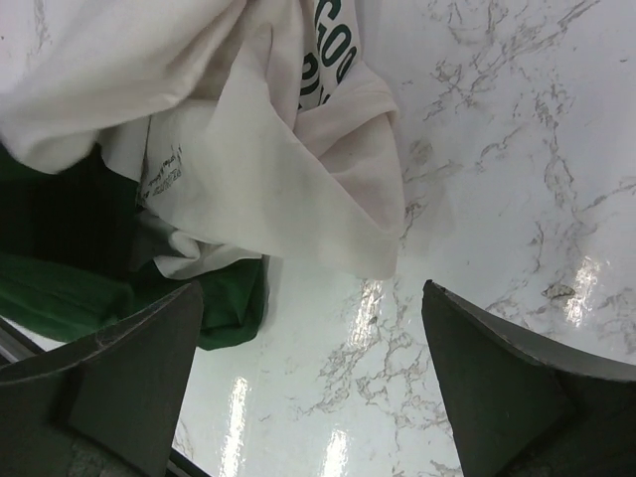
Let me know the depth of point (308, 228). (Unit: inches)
7.6
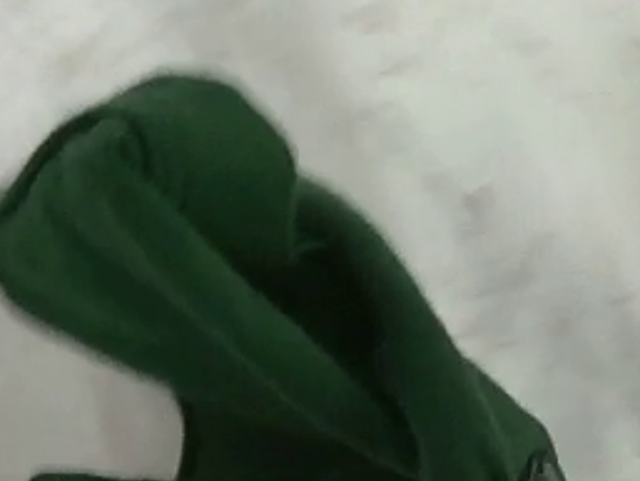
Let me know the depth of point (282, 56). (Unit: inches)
20.0
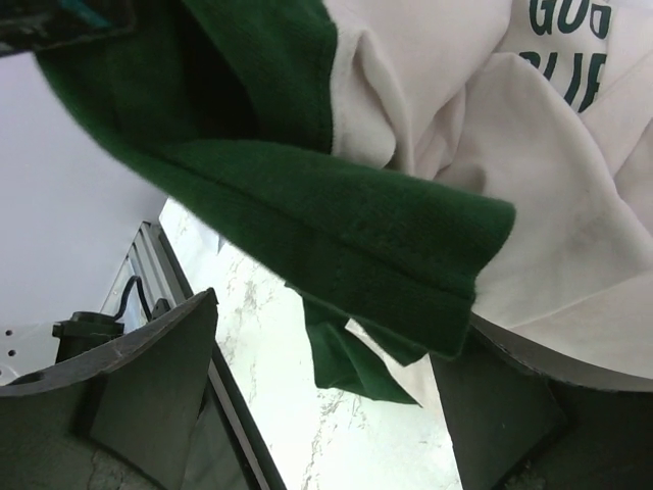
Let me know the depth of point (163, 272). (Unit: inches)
23.4
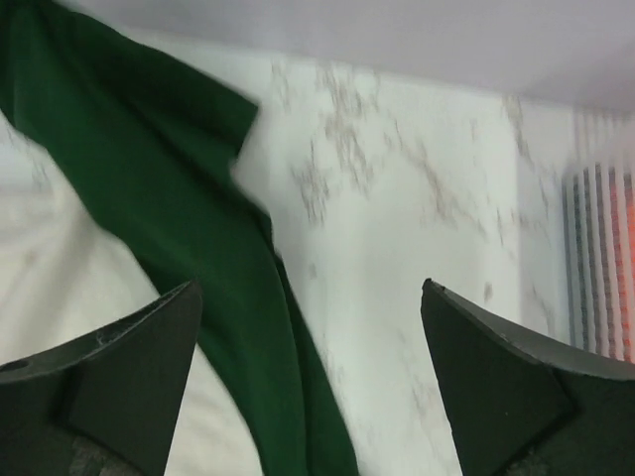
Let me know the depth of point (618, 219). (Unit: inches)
10.5
